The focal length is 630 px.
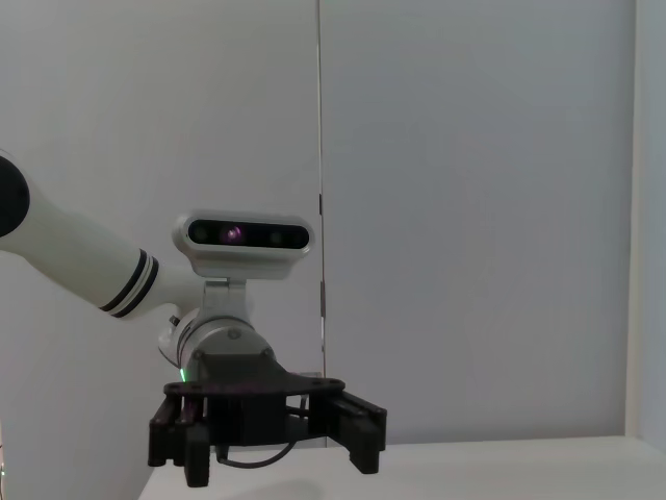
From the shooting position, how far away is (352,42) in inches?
28.96

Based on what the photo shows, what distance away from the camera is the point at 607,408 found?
79.1 centimetres

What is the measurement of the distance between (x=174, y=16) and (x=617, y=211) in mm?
570

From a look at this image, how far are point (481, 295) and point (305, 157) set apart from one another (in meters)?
0.27

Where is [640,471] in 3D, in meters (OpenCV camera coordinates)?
(0.326, 0.238, 0.690)

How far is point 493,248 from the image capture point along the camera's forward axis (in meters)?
0.77

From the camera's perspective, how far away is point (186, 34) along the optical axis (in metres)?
0.72

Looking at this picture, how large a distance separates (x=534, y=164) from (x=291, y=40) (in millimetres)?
322

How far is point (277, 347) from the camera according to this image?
0.76 m

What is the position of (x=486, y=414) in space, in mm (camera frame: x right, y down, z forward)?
(181, 201, 786)

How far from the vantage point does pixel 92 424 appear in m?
0.75

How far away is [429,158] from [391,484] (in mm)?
372

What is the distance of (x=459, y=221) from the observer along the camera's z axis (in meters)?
0.76

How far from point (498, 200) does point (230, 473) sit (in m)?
0.44

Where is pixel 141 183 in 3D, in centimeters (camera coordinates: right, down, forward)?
(-23.2, -7.9, 73.7)

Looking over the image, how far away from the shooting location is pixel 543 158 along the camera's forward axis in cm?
76.2

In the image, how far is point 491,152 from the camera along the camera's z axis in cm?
75.8

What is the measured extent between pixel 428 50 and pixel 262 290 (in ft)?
1.13
